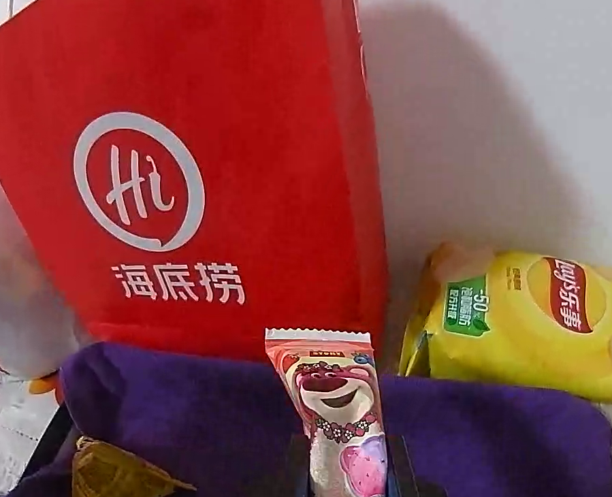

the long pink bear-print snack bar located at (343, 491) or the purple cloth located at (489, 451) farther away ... The purple cloth.
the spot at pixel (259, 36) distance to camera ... 5.7 inches.
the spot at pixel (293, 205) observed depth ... 7.5 inches.
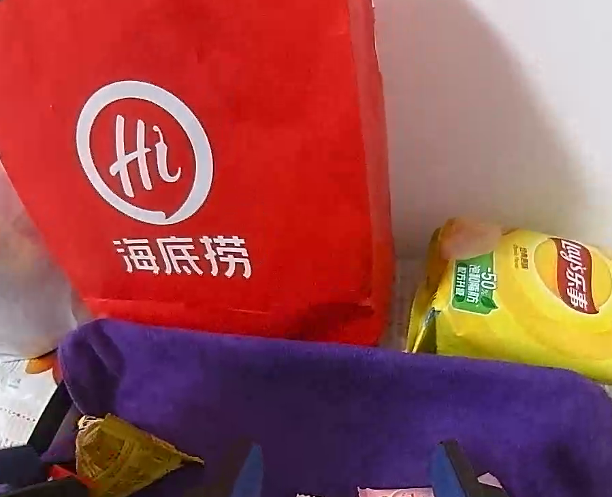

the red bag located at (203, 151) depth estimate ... 7.5 inches.
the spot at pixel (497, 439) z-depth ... 7.6 inches.
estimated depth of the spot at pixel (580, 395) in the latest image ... 7.1 inches.
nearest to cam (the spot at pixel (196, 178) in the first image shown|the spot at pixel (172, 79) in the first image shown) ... The spot at pixel (172, 79) in the first image shown.
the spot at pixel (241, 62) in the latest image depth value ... 6.2 inches.
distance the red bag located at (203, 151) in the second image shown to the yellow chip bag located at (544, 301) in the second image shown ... 8.2 inches.
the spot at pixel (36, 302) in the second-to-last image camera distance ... 11.6 inches.
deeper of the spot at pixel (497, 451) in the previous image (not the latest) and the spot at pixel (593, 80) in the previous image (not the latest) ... The spot at pixel (593, 80) in the previous image (not the latest).
